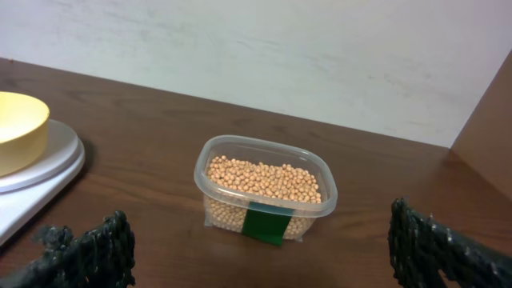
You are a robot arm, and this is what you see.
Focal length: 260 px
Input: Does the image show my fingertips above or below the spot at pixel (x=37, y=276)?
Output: The fingertips appear above the spot at pixel (x=37, y=276) in the image.
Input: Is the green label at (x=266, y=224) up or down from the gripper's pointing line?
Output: Go down.
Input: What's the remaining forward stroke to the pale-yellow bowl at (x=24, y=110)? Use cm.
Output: About 21.6cm along the axis.
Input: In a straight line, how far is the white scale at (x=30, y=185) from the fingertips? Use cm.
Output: About 29.0cm.
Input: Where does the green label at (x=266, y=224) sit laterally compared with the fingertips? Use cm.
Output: Best guess: 1.2cm right.
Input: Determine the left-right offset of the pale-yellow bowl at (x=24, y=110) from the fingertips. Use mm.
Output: Estimate: 270mm left.
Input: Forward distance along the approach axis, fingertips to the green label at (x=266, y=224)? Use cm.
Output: Looks like 14.2cm.
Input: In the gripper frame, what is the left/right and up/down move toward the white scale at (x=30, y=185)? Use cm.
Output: Move 23.4cm left and 8.0cm down.
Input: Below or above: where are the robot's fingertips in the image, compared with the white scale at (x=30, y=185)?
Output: In the image, the robot's fingertips are below the white scale at (x=30, y=185).
